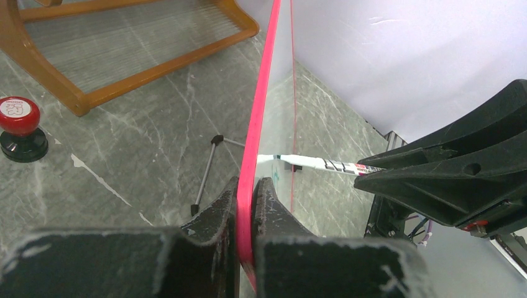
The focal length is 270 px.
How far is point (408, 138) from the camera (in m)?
0.796
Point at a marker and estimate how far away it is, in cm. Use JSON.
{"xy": [352, 169], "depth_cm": 21.1}
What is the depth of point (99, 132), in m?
0.362
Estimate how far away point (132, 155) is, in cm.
36.9
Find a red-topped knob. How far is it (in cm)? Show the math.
Position in the image: (18, 108)
Endpoints: (20, 97), (20, 136)
Size in pixels = 136 - 97 = 39 px
True size ≈ 3.9 cm
Distance from the camera = focal length * true size / size in pixels = 270 * 3.9 / 39 = 27.0 cm
